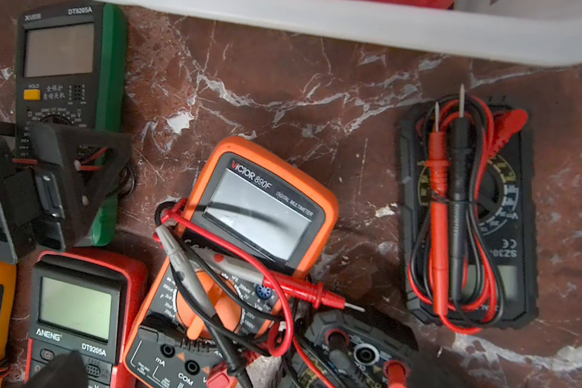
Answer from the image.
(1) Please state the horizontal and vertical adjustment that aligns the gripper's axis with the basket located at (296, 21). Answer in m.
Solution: right by 0.019 metres and up by 0.076 metres
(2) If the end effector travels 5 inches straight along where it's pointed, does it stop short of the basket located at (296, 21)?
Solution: no
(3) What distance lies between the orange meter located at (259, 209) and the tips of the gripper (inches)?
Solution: ~4.3 inches
